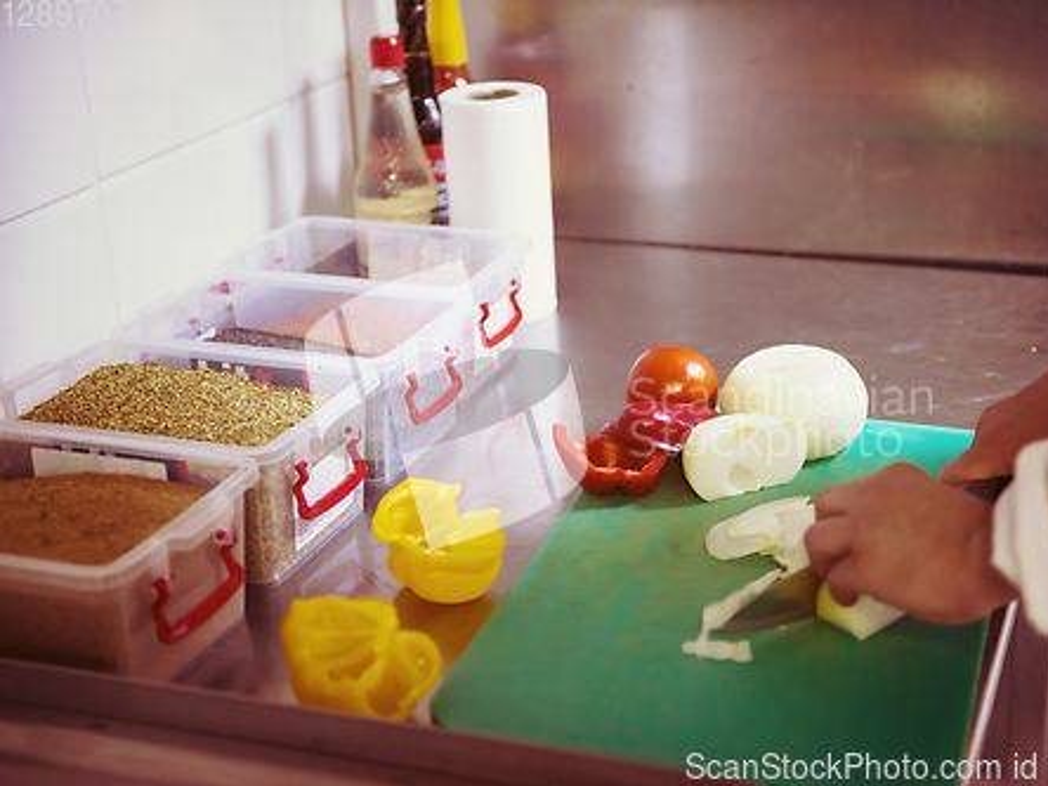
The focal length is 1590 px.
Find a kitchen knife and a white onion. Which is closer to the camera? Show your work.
Kitchen knife: at (808, 584), depth ≈ 97.6 cm
White onion: at (801, 393), depth ≈ 111.2 cm
Comparison: 97.6 < 111.2
Answer: kitchen knife
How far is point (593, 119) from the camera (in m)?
1.567
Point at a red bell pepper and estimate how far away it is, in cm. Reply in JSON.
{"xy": [659, 423], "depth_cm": 111.3}
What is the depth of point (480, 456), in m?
1.170
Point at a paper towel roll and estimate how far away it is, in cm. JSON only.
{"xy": [503, 175], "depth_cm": 133.5}
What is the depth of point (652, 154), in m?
1.564
